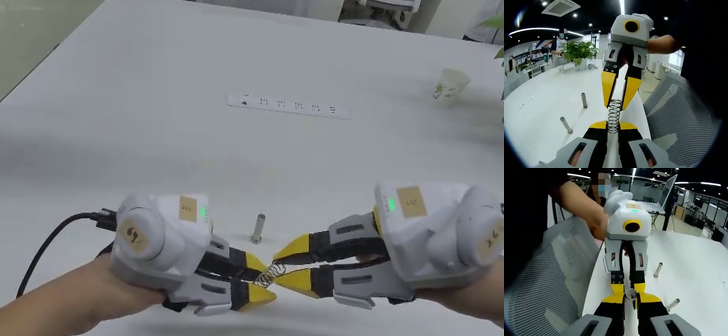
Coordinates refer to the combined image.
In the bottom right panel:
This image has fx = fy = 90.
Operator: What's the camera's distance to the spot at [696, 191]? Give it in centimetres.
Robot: About 326.3 cm
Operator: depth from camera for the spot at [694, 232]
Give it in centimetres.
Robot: About 283.7 cm
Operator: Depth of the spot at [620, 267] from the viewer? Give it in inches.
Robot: About 6.3 in
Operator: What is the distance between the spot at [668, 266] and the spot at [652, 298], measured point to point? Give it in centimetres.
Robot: About 28.8 cm
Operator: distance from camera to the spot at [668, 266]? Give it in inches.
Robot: About 12.6 in
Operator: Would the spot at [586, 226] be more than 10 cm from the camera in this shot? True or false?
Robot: True
